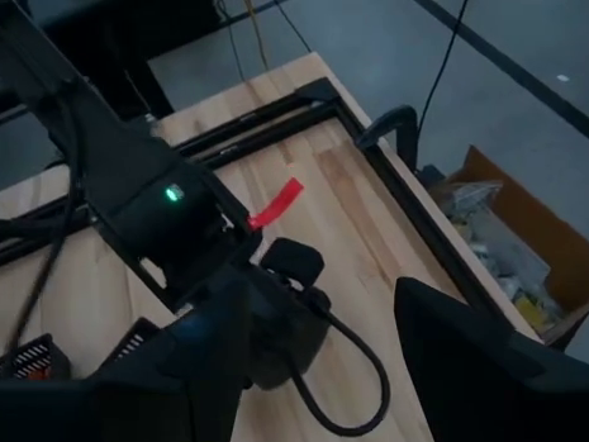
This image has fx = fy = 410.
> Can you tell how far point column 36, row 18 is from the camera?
792 mm, roughly.
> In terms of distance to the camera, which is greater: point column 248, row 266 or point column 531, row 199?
I think point column 531, row 199.
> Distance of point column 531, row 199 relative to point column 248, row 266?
approx 556 mm
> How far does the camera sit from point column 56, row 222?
635 mm from the camera.
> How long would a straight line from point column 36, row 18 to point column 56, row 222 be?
448 mm
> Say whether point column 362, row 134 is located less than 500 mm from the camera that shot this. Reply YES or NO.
NO
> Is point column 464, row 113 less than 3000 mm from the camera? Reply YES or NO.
YES
